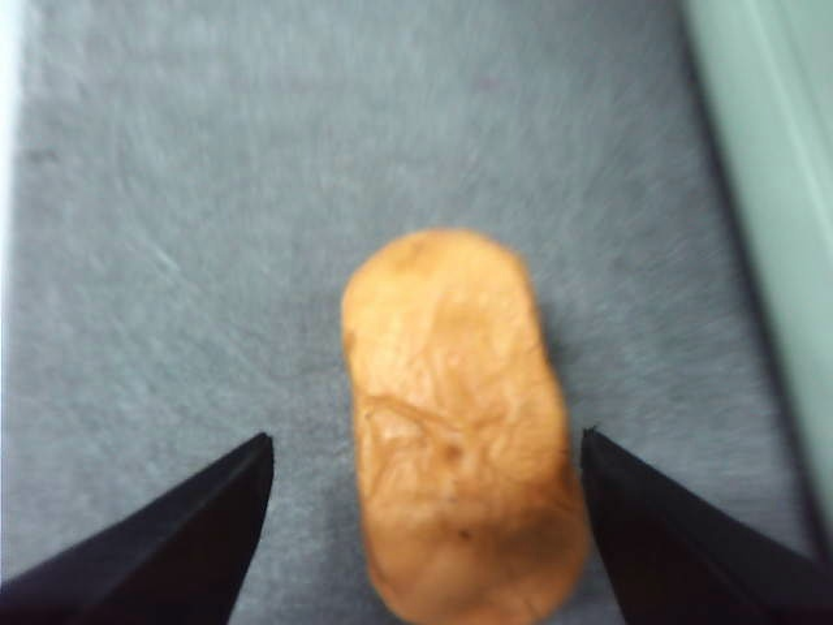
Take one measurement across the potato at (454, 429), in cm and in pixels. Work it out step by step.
Actual size ≈ 4.5 cm
Endpoints: (355, 444), (565, 414)
Size in pixels = √((565 - 355)² + (444 - 414)²) = 212 px
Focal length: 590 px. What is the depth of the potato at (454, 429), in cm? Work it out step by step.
Distance = focal length · actual size / size in pixels = 590 · 4.5 / 212 = 12.5 cm
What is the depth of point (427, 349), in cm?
12.7
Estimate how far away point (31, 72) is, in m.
0.18
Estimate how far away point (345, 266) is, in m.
0.18
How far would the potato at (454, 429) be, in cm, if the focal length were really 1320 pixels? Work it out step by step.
Distance = focal length · actual size / size in pixels = 1320 · 4.5 / 212 = 28.0 cm
